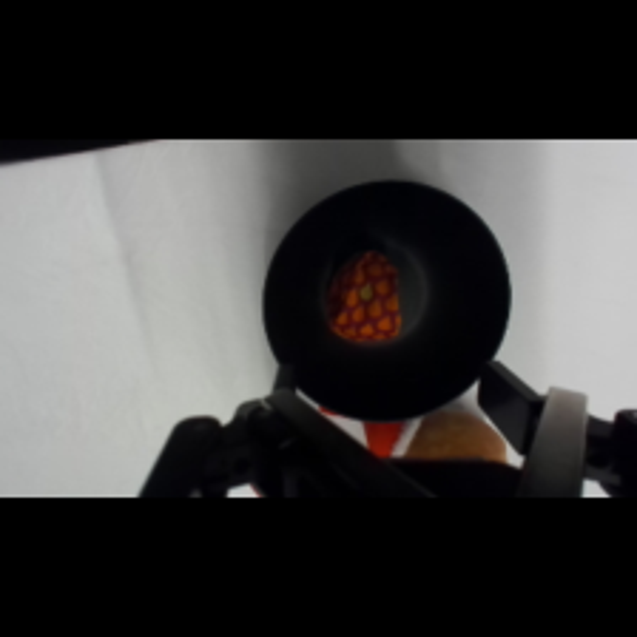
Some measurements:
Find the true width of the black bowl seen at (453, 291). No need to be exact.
about 18cm
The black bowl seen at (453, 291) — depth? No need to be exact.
about 29cm
